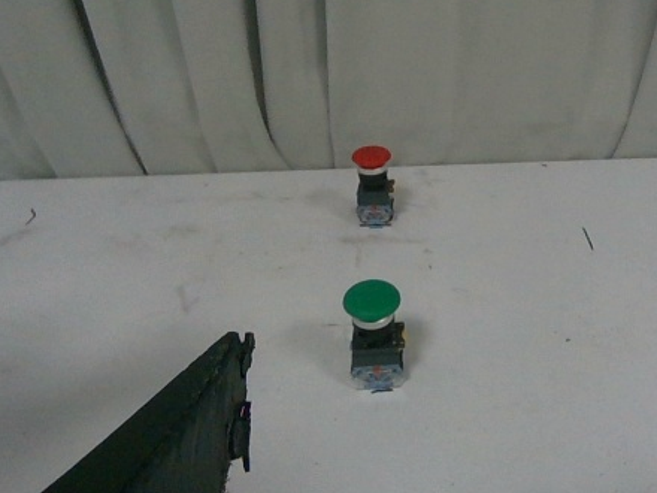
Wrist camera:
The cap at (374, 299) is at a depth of 40.4cm.
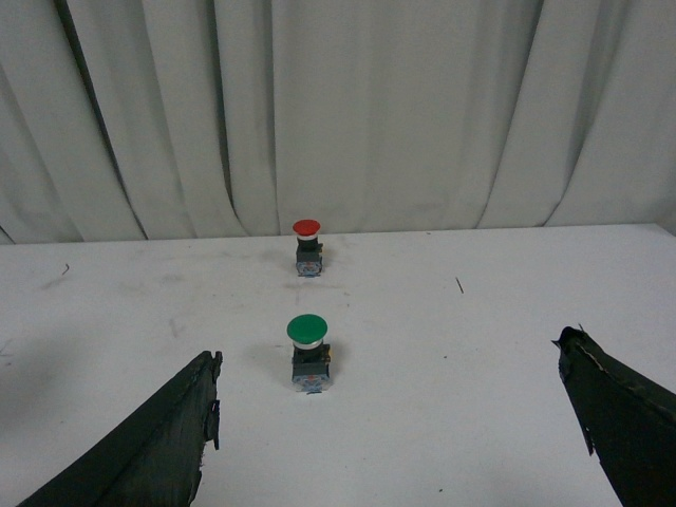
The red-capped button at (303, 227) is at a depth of 58.6cm.
